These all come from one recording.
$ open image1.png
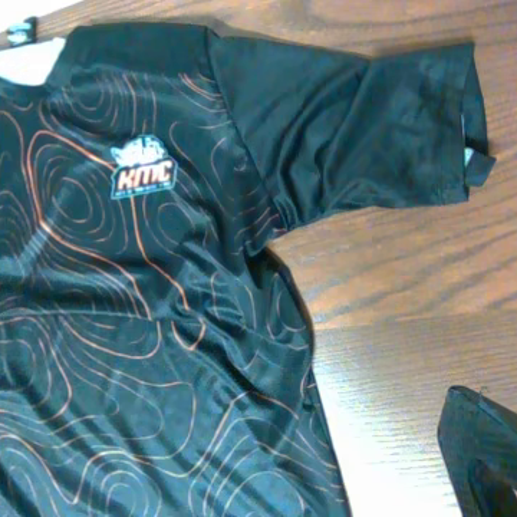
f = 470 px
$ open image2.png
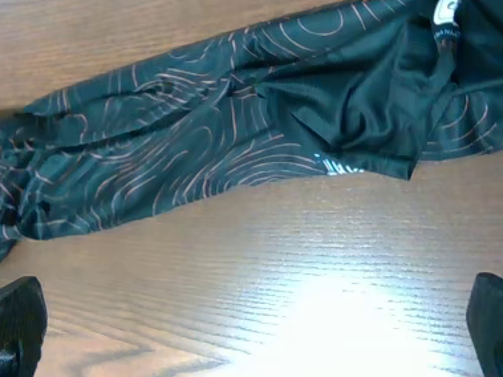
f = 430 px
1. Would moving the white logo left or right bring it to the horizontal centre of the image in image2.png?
left
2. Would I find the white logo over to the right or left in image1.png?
left
